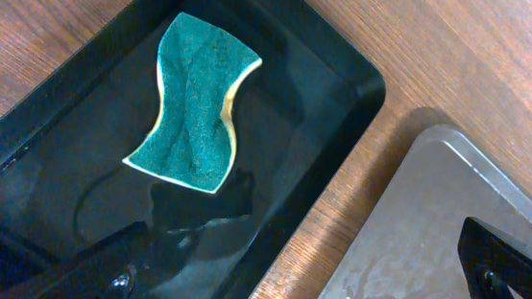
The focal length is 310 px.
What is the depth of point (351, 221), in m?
0.289
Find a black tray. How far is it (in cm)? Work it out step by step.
Pixel: (75, 196)
Endpoints: (78, 51), (281, 247)
Span in pixels = √((281 - 78)² + (247 - 51)²) = 282 px
Physical span ≈ 19.1 cm
Depth = focal length · physical span / span in pixels = 310 · 19.1 / 282 = 21.0 cm
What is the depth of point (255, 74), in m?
0.269
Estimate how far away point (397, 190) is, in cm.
30.7
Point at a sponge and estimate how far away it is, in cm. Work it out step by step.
Pixel: (186, 151)
Endpoints: (171, 182), (220, 29)
Span in pixels = √((220 - 171)² + (182 - 29)²) = 161 px
Physical span ≈ 11.6 cm
Depth = focal length · physical span / span in pixels = 310 · 11.6 / 161 = 22.3 cm
